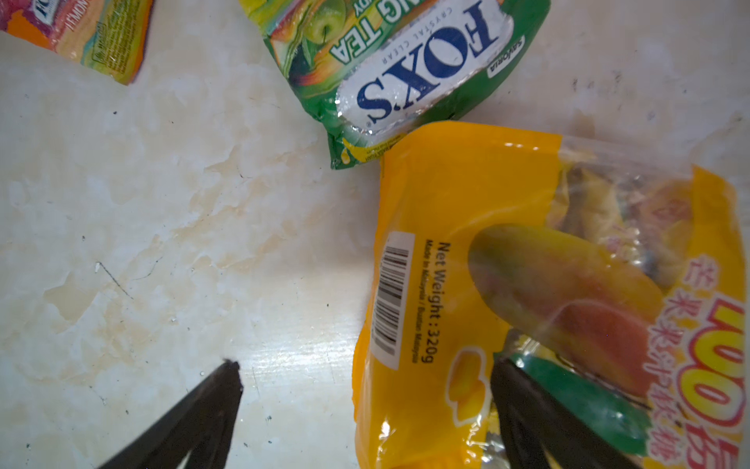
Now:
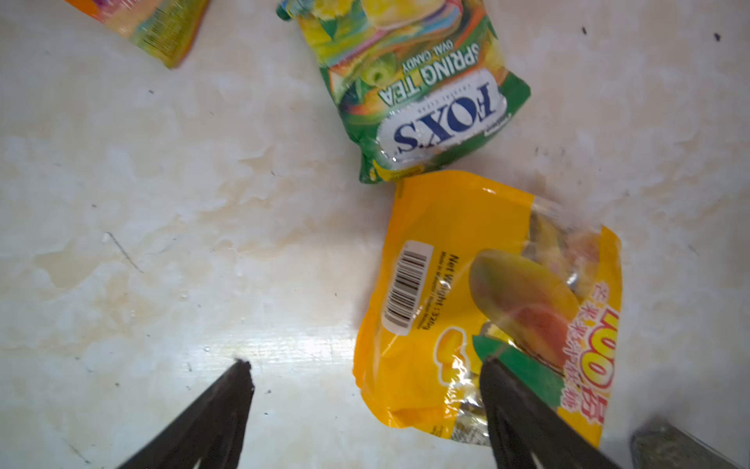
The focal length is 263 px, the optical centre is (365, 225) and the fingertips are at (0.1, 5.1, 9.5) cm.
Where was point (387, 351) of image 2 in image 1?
[376, 384]
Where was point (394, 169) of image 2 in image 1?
[370, 145]
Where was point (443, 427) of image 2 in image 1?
out of view
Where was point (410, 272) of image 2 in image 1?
[392, 275]
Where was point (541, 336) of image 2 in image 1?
[602, 347]
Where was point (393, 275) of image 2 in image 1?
[377, 281]
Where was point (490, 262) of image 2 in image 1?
[498, 242]
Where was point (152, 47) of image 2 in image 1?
[100, 64]
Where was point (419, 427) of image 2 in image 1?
out of view
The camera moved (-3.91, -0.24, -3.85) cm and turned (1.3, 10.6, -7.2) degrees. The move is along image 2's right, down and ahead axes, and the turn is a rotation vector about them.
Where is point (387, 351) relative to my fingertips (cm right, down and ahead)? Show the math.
Same point in image 1: (376, 384)
Lens distortion: small
Corrected for the turn = (376, 384) rotated by (-1.3, -10.6, 7.2) degrees = (306, 392)
Parallax in x = 306 − 387 = -81 px
Pixels from centre = 306 − 365 = -59 px
Depth = (focal length × move right − pixels from centre × move ahead) ÷ parallax = (263 × (-3.91) − (-59) × (-3.85)) ÷ (-81) = (-1028.33 − 227.15) ÷ (-81) = -1255.48 ÷ (-81) = 15.5 cm
Right of the camera ≈ 1.3 cm
Down from the camera ≈ 6.9 cm
Offset = (right, down, depth) − fingertips = (1.3, 6.9, 15.5) − (0.1, 5.1, 9.5) = (1.2, 1.8, 6.0) cm
Between the fingers? no
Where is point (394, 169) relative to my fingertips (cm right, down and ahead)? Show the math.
Same point in image 1: (370, 145)
Lens distortion: small
Corrected for the turn = (370, 145) rotated by (-1.3, -10.6, 7.2) degrees = (331, 149)
Parallax in x = 331 − 394 = -63 px
Pixels from centre = 331 − 365 = -34 px
Depth = (focal length × move right − pixels from centre × move ahead) ÷ parallax = (263 × (-3.91) − (-34) × (-3.85)) ÷ (-63) = (-1028.33 − 130.9) ÷ (-63) = -1159.23 ÷ (-63) = 18.4 cm
Right of the camera ≈ 2.0 cm
Down from the camera ≈ -3.7 cm
Offset = (right, down, depth) − fingertips = (2.0, -3.7, 18.4) − (0.1, 5.1, 9.5) = (1.9, -8.8, 8.9) cm
Between the fingers? no
